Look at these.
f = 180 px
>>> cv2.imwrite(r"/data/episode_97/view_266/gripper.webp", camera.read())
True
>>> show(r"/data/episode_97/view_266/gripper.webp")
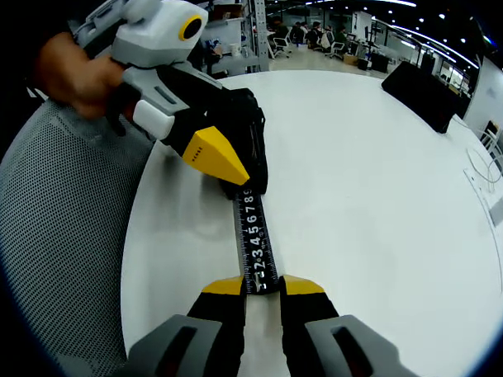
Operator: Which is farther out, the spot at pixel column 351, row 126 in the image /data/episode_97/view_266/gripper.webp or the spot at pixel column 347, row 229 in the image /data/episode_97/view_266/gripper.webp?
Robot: The spot at pixel column 351, row 126 in the image /data/episode_97/view_266/gripper.webp
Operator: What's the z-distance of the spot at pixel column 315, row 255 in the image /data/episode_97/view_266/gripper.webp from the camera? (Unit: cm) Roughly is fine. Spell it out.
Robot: Thirteen centimetres
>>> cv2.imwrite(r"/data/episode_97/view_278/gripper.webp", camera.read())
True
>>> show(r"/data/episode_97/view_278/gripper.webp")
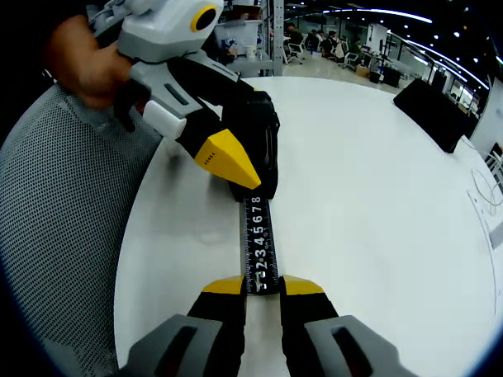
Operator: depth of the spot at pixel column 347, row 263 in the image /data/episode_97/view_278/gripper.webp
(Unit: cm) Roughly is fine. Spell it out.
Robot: Twelve centimetres
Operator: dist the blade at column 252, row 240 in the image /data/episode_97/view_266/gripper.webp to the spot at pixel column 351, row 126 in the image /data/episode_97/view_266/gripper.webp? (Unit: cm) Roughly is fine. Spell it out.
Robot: Twenty-three centimetres
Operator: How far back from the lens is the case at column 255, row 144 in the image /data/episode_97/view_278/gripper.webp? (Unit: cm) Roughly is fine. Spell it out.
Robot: Fourteen centimetres
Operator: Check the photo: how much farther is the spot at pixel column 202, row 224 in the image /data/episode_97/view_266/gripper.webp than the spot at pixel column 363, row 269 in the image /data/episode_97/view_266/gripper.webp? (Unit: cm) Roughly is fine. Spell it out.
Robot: Five centimetres
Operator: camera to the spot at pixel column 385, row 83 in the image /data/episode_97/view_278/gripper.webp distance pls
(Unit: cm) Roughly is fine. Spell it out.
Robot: Two hundred ninety-eight centimetres
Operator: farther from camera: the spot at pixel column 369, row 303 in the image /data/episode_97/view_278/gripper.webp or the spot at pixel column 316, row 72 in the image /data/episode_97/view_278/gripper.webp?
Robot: The spot at pixel column 316, row 72 in the image /data/episode_97/view_278/gripper.webp
